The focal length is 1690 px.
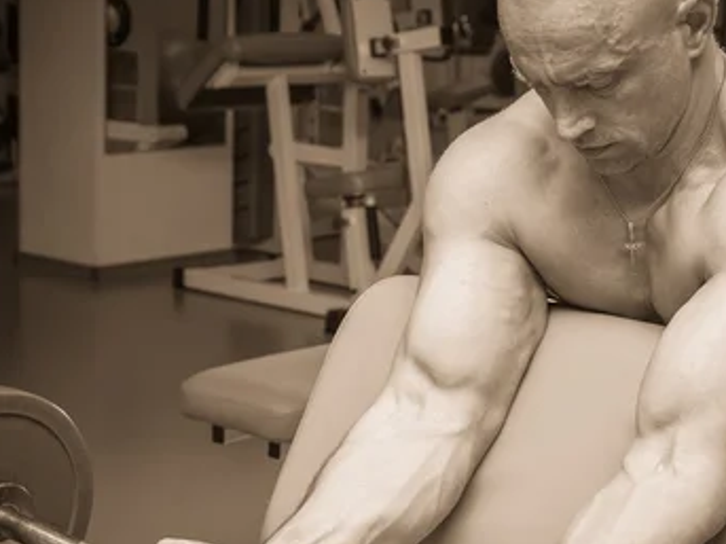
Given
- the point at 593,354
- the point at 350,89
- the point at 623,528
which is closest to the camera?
the point at 623,528

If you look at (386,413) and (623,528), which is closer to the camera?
(623,528)

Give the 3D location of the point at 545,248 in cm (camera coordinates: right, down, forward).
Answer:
(18, -2, 171)

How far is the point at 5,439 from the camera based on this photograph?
184cm

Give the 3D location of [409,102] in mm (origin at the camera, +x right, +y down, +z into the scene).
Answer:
(150, -544, 5447)

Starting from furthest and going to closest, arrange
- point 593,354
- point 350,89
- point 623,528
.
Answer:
1. point 350,89
2. point 593,354
3. point 623,528

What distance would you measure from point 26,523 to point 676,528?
2.34 ft

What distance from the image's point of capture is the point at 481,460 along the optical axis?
169cm

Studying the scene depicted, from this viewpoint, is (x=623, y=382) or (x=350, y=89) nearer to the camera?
(x=623, y=382)

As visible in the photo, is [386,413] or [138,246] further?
[138,246]

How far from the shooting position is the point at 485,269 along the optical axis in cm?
170

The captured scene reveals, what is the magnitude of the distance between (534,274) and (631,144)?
0.89 feet

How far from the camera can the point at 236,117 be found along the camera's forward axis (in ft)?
21.2

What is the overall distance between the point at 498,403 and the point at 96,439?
99.7 inches

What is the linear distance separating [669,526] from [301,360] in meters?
1.71

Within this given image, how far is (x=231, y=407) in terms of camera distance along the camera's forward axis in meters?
2.91

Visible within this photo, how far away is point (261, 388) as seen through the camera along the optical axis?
2914mm

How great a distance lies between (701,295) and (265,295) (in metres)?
4.23

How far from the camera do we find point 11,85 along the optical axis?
8.17 m

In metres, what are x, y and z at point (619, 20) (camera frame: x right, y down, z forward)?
(0.22, -0.21, 1.43)

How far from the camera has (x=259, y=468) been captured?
3.93m

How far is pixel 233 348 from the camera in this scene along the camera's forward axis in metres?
5.05

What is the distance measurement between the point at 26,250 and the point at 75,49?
2.57 ft
